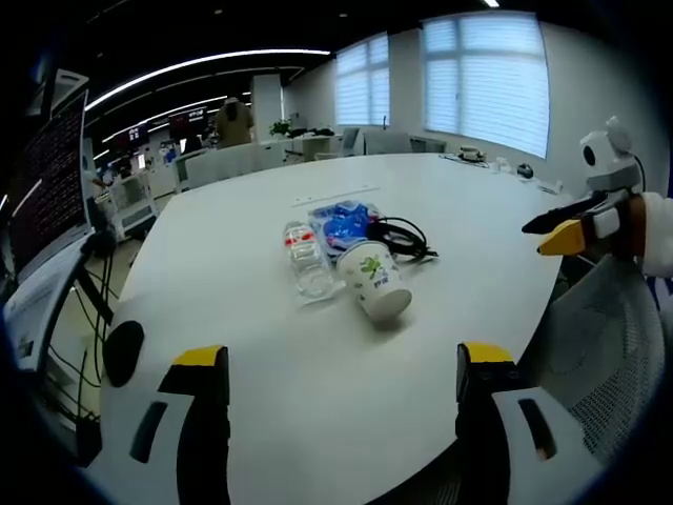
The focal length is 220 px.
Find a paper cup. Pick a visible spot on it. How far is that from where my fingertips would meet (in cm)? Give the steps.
Where the fingertips would meet: at (338, 335), depth ≈ 12.4 cm
Paper cup: at (370, 273), depth ≈ 24.2 cm
Ahead = object depth - fingertip depth = 24.2 - 12.4 = 11.8 cm
Right of the fingertips ≈ 3.4 cm
Down from the fingertips ≈ -2.6 cm
Total distance = √(ahead² + right² + down²) = √(11.8² + 3.4² + (-2.6)²) = 12.6 cm
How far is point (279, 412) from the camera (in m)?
0.155
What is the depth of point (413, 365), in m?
0.197
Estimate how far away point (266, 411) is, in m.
0.155
